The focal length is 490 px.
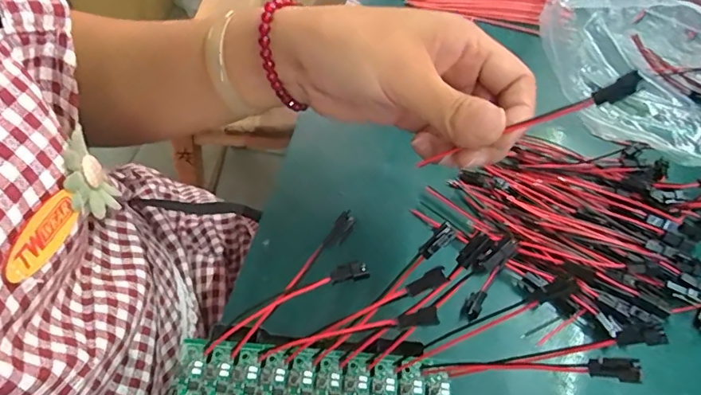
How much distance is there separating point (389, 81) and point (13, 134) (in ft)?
0.505

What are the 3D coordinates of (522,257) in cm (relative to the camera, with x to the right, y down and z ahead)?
(10.8, 3.8, 30.7)

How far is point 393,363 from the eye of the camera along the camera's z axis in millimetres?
254

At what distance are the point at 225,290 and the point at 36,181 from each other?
0.694ft

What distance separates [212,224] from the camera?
1.385 feet

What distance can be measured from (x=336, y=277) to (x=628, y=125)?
0.287 meters

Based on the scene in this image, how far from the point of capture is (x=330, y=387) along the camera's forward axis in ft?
0.806

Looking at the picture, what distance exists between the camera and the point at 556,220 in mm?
319

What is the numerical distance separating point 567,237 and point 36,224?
0.947 ft

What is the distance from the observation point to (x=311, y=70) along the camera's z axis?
0.242m

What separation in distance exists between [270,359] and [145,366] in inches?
3.64

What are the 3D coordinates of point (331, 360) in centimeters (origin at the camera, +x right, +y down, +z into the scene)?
(-1.0, 8.4, 25.3)

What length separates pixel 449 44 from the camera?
23.1 centimetres

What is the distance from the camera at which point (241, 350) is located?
0.832 ft

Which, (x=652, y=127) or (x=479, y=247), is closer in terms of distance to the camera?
(x=479, y=247)

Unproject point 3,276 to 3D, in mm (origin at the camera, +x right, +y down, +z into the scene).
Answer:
(-123, 28, 173)

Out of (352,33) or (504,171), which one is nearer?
(352,33)

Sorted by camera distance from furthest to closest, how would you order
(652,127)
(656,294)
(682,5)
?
1. (652,127)
2. (682,5)
3. (656,294)

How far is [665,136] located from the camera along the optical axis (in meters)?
0.374

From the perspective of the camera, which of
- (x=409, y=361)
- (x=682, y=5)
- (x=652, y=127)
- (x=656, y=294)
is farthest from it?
(x=652, y=127)

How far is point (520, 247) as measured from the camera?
1.021 ft

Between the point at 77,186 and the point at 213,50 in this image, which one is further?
the point at 213,50

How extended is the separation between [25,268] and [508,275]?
260mm
